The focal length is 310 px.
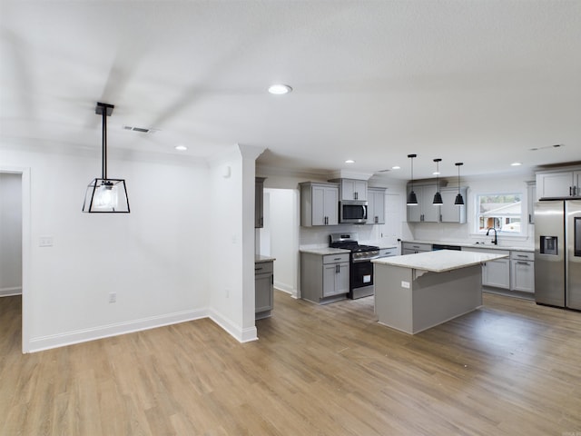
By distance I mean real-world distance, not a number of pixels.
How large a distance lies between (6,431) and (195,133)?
286 cm

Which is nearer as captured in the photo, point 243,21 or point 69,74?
point 243,21

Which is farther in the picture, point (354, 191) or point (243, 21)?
point (354, 191)

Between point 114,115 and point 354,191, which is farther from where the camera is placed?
point 354,191

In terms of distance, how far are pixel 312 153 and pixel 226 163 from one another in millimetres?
1192

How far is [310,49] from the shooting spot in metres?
1.62

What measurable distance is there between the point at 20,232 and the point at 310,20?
7378 mm

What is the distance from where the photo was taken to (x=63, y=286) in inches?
150

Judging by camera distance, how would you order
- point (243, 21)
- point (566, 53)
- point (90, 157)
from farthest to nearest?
point (90, 157), point (566, 53), point (243, 21)

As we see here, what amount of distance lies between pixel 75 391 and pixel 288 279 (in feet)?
13.1

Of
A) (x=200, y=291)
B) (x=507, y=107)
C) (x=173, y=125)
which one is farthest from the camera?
(x=200, y=291)

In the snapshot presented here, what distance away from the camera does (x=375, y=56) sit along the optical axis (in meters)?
1.70

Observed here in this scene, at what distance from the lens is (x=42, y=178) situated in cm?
369

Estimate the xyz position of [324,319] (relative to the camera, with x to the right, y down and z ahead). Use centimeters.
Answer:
(51, 152, 466)

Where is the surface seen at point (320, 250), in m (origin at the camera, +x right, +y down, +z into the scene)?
(0.57, 0.61, 5.87)

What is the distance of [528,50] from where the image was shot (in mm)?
1627

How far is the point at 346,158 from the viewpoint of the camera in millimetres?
4734

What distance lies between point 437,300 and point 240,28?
4.25 meters

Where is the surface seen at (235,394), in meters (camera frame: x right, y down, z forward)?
(-0.48, 1.55, 2.72)

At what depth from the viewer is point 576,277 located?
4.92 meters

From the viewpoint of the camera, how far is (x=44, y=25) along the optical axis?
1.41 m

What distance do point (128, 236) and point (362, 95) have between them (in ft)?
11.6

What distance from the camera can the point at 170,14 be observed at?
135 cm
